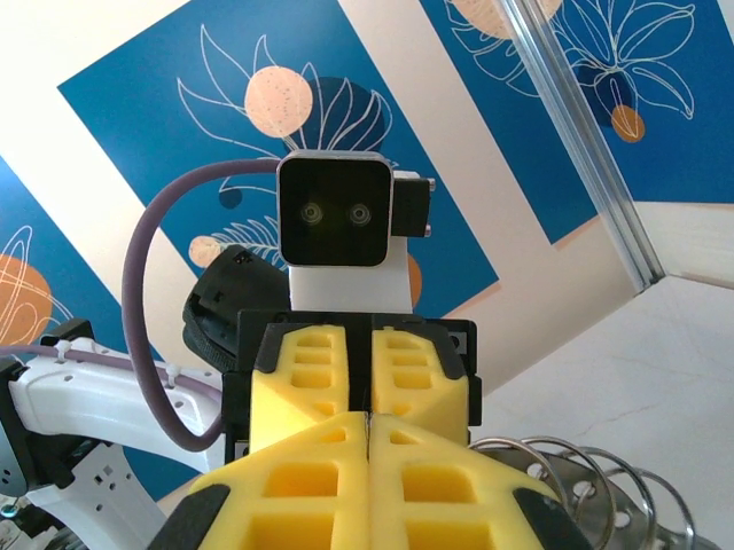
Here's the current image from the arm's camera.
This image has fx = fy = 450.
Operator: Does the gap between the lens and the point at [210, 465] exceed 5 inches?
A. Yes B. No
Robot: A
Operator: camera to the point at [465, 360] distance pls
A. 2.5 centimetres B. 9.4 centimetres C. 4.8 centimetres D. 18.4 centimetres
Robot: D
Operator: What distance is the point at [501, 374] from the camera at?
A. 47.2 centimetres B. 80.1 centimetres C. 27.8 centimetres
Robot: B
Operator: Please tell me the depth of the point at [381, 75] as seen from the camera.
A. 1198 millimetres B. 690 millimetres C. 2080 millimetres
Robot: B
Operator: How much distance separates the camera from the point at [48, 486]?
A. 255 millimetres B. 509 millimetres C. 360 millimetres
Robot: C
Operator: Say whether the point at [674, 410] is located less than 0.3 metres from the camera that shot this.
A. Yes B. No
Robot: B
